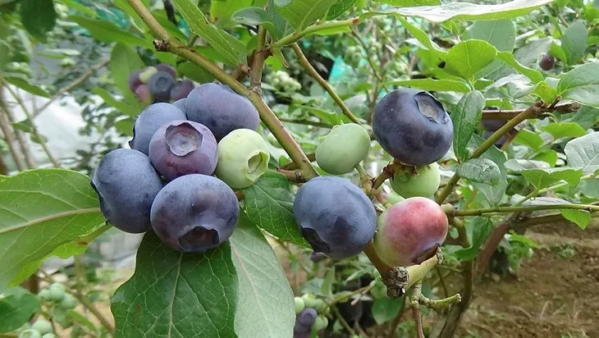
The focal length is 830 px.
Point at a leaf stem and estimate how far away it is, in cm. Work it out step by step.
Pixel: (491, 143)
Endpoints: (436, 198), (541, 102)
Size in pixels = sqrt((541 - 436)^2 + (198 - 102)^2) = 142 px
Actual size: about 3.1 cm
Depth = focal length * actual size / size in pixels = 830 * 3.1 / 142 = 18.1 cm
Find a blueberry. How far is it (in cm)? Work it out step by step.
Pixel: (194, 212)
Endpoints: (152, 221), (238, 204)
Size in pixels = sqrt((238 - 152)^2 + (221 - 204)^2) = 88 px
Actual size: about 1.6 cm
Depth = focal length * actual size / size in pixels = 830 * 1.6 / 88 = 15.1 cm
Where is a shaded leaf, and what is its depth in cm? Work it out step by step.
Pixel: (273, 207)
Endpoints: (258, 180), (304, 246)
Size in pixels = sqrt((304 - 258)^2 + (246 - 180)^2) = 80 px
Actual size: about 1.7 cm
Depth = focal length * actual size / size in pixels = 830 * 1.7 / 80 = 17.6 cm
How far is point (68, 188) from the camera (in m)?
0.17
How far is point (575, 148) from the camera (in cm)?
21.1
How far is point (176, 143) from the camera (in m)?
0.16
